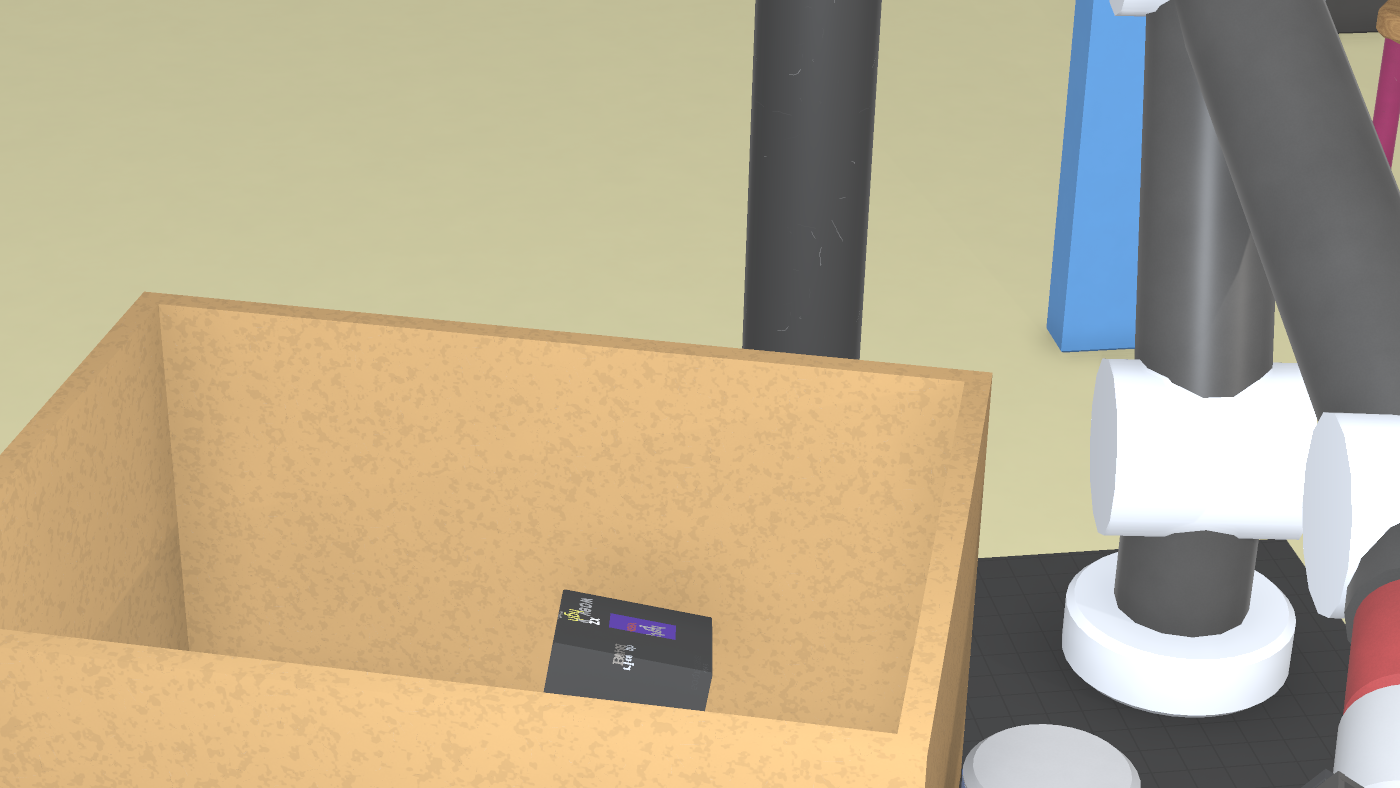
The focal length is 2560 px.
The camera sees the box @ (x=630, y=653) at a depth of 1.13 meters.
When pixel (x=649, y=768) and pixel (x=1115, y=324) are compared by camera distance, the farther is pixel (x=1115, y=324).
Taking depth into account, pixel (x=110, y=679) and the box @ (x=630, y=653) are 0.27 meters apart.
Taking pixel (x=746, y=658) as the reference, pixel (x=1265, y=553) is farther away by 0.21 meters.
